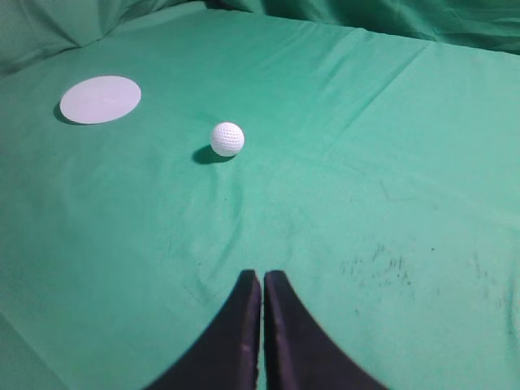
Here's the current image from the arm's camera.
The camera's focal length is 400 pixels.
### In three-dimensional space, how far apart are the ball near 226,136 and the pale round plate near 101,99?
0.286 m

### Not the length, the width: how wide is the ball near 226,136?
0.038 m

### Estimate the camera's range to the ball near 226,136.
0.454 m

